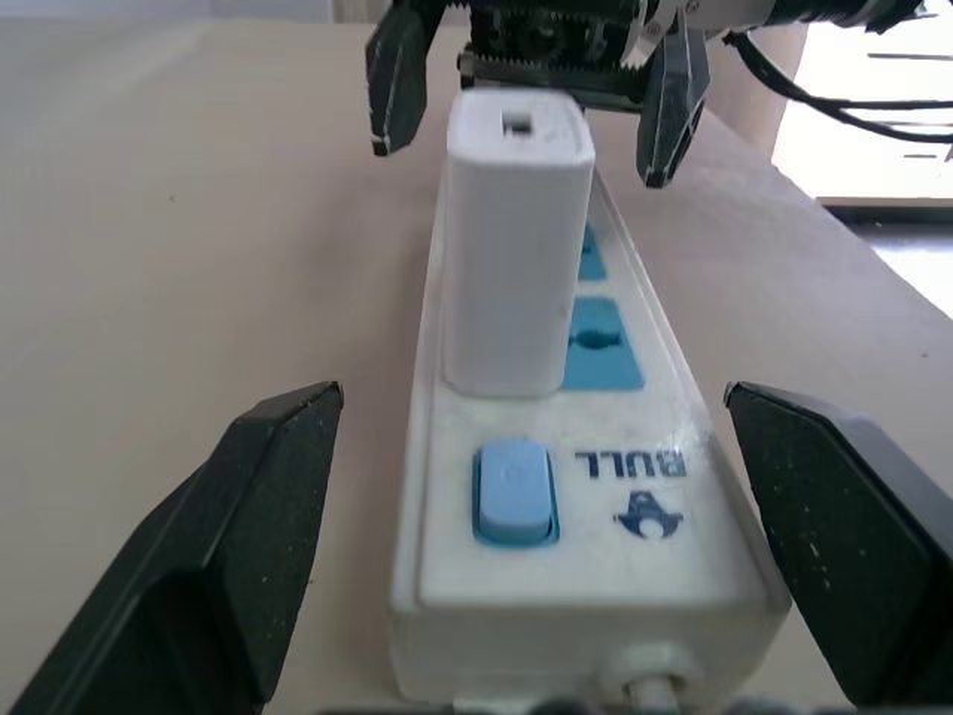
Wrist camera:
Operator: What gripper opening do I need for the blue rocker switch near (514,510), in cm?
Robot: 1.3 cm.
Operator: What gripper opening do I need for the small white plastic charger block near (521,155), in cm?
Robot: 2.4 cm.
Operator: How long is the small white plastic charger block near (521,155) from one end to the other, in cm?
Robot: 6.5 cm.
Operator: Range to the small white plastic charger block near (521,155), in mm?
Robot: 95 mm.
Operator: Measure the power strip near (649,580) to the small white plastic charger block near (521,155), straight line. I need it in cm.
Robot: 6.9 cm.
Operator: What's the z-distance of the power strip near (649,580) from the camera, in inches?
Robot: 3.4 in.
